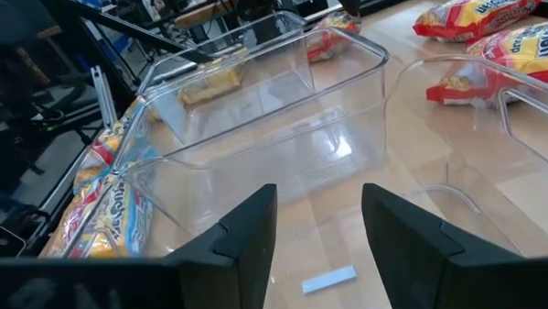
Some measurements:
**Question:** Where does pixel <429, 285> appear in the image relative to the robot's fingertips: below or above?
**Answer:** Below.

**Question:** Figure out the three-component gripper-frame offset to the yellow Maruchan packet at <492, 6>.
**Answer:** 25.6cm right / 9.5cm up / 33.6cm forward.

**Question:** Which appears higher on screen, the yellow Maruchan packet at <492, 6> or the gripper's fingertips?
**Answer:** The yellow Maruchan packet at <492, 6>.

